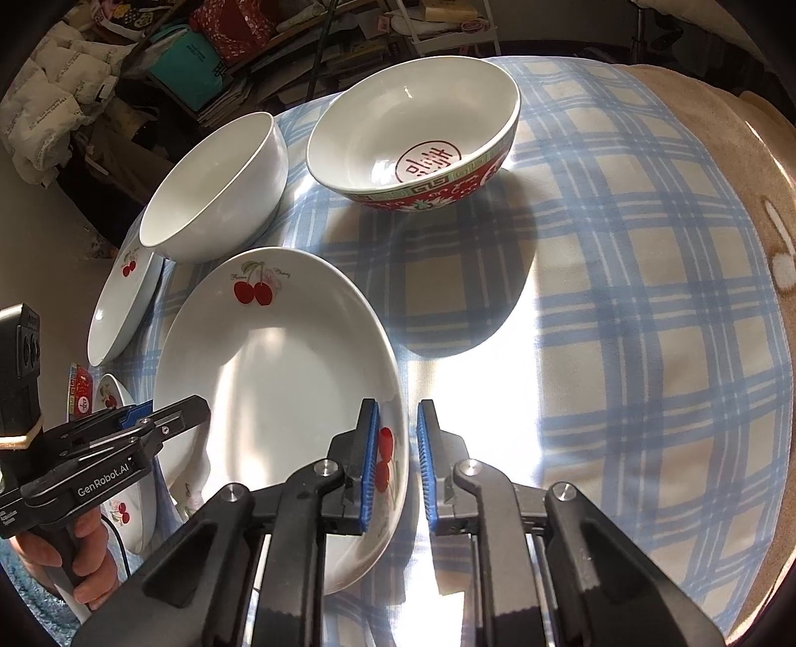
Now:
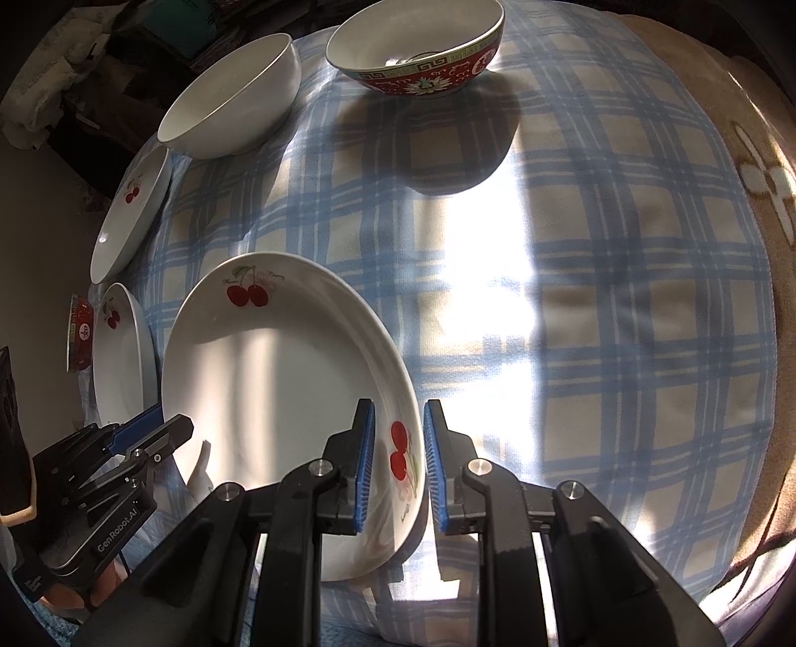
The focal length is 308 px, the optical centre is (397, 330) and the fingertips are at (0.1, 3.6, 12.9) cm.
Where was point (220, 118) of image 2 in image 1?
[198, 225]
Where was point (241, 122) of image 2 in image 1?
[221, 229]
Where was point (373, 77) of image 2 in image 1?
[359, 199]
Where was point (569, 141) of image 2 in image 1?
[594, 278]
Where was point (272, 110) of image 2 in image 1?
[255, 214]
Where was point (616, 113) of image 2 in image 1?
[648, 225]
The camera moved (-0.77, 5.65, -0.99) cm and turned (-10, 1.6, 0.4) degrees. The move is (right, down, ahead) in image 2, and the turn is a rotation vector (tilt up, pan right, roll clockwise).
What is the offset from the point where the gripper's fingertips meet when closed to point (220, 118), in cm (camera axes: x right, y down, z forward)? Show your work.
In image 1: (198, 225)
Lens distortion: too large to triangulate
Depth ≈ 14.2 cm
Right of the camera ≈ -11.8 cm
Down from the camera ≈ -14.1 cm
From the fingertips = (right, down, depth) - fingertips = (-11.8, -14.1, 14.2) - (0.1, 3.6, 12.9) = (-11.9, -17.7, 1.3) cm
Between the fingers? no
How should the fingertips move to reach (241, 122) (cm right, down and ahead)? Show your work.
In image 1: (221, 229)
Lens distortion: too large to triangulate
Depth ≈ 15.7 cm
Right of the camera ≈ -10.9 cm
Down from the camera ≈ -14.5 cm
From the fingertips = (right, down, depth) - fingertips = (-10.9, -14.5, 15.7) - (0.1, 3.6, 12.9) = (-11.0, -18.1, 2.8) cm
Between the fingers? no
